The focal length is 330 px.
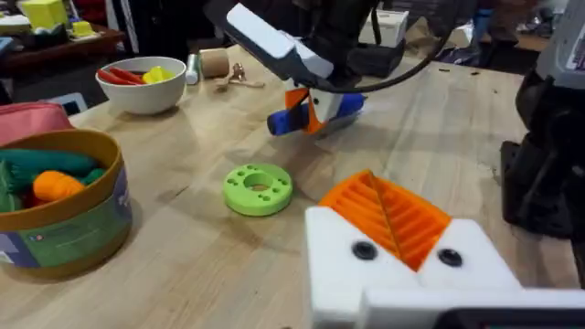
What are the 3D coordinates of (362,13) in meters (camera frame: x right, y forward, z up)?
(0.087, 0.399, 0.185)

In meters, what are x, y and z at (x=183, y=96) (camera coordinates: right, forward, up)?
(-0.218, 0.680, 0.146)

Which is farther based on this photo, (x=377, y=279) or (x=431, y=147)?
(x=431, y=147)

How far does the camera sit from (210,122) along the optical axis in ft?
1.945

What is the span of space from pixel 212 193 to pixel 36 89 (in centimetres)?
319.5

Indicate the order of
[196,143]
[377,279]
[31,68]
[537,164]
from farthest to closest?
[31,68]
[196,143]
[537,164]
[377,279]

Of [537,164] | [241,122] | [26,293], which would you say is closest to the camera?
[26,293]

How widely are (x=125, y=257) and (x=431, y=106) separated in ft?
1.944

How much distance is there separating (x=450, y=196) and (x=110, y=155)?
1.376 feet

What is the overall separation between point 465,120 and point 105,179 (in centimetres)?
59.4

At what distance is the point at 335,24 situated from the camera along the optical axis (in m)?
0.405

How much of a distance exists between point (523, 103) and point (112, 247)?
0.470m

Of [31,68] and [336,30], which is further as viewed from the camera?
[31,68]

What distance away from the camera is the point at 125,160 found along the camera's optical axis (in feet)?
1.619

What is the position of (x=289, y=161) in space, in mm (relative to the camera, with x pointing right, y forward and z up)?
(-1, 498, 10)

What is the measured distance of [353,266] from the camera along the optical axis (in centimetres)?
10.9

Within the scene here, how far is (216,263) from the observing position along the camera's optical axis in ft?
1.133

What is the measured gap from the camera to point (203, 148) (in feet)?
1.714

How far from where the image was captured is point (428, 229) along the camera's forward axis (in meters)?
0.136

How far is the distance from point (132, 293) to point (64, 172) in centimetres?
14.9

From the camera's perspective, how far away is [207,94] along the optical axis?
689mm

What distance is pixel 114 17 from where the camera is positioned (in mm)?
2812

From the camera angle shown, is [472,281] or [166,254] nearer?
[472,281]
